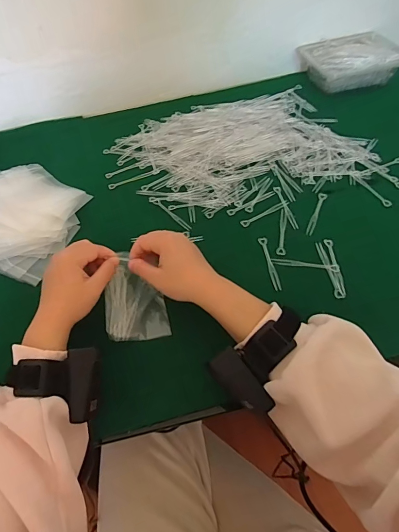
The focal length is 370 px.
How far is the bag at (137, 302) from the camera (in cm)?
47.0
